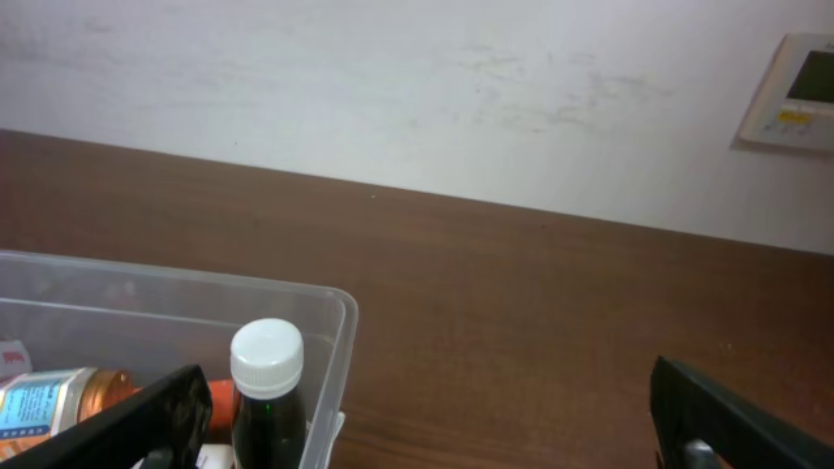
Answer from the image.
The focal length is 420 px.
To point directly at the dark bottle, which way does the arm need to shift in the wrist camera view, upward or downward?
down

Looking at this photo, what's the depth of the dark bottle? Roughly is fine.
about 174 millimetres

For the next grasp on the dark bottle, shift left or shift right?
left

